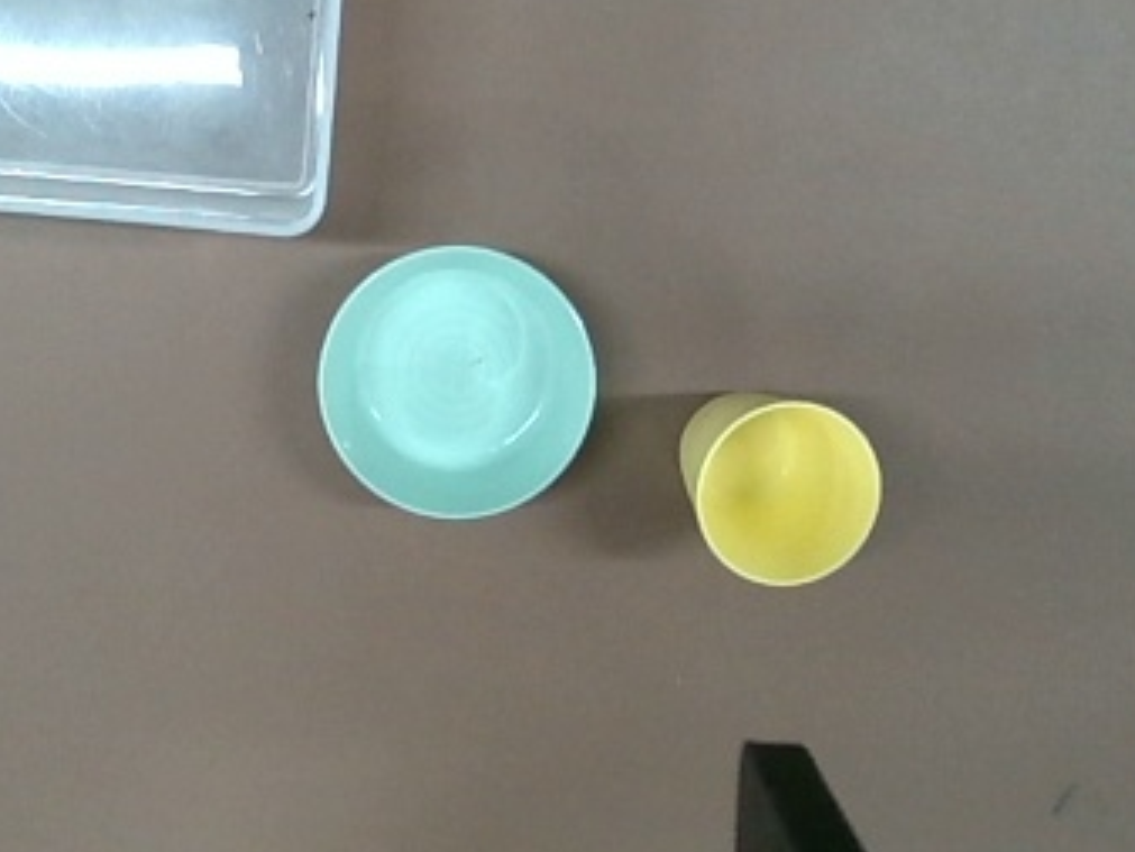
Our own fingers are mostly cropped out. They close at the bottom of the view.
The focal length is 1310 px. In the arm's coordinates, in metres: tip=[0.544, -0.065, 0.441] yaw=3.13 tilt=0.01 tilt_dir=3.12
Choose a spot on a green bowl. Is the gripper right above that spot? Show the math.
Green bowl: pixel (459, 365)
Where the gripper would land: (401, 377)
Offset right in the image ≈ 0.028 m
Offset up in the image ≈ 0.005 m
Image right, in the arm's axes = (cos(yaw), sin(yaw)) = (cos(3.13), sin(3.13)) = (-1.000, 0.012)
Image up, in the arm's axes = (-sin(yaw), cos(yaw)) = (-0.012, -1.000)
Move = offset right × image right + offset up × image up = 0.028 × (-1.000, 0.012) + 0.005 × (-0.012, -1.000) = (-0.028, -0.005) m
Target = tip + move = (0.544, -0.065) + (-0.028, -0.005) = (0.516, -0.070) m
Distance to move = √((-0.028)² + (-0.005)²) = 0.028 m
Lined up (within 0.02 m)? 0.028 ≥ 0.02, so no
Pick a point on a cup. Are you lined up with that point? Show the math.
Cup: pixel (779, 473)
Where the gripper would land: (401, 377)
Offset right in the image ≈ 0.161 m
Offset up in the image ≈ -0.037 m
Image right, in the arm's axes = (cos(yaw), sin(yaw)) = (cos(3.13), sin(3.13)) = (-1.000, 0.012)
Image up, in the arm's axes = (-sin(yaw), cos(yaw)) = (-0.012, -1.000)
Move = offset right × image right + offset up × image up = 0.161 × (-1.000, 0.012) + (-0.037) × (-0.012, -1.000) = (-0.161, 0.039) m
Target = tip + move = (0.544, -0.065) + (-0.161, 0.039) = (0.383, -0.026) m
Distance to move = √((-0.161)² + 0.039²) = 0.166 m
Lined up (within 0.02 m)? 0.166 ≥ 0.02, so no
